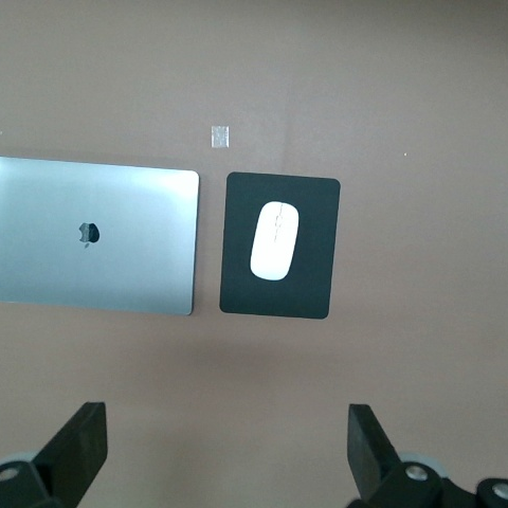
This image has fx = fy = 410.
Input: Turn the picture a quarter turn counterclockwise: would the silver laptop be above or below the white mouse?
Output: Below.
Input: Suppose the silver laptop is rotated so it points at the white mouse. Does it then point left or right in the camera's view?
Output: Right.
Input: If someone claimed the white mouse is smaller than the silver laptop, would they be in error?
Output: No.
Input: The silver laptop is bigger than the white mouse in real life: true or false?
Output: True.
